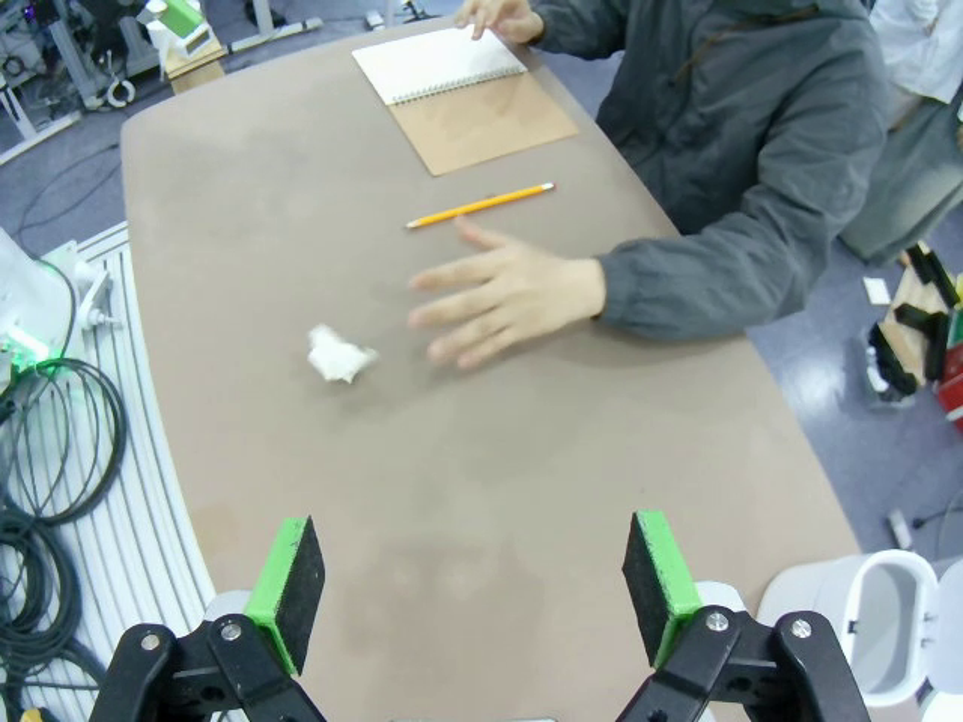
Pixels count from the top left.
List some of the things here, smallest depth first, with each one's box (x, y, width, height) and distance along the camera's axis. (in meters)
- white plastic bin: [757, 551, 206, 156]; 0.366 m
- crumpled white paper: [308, 325, 71, 59]; 0.486 m
- spiral notebook: [352, 29, 224, 147]; 0.650 m

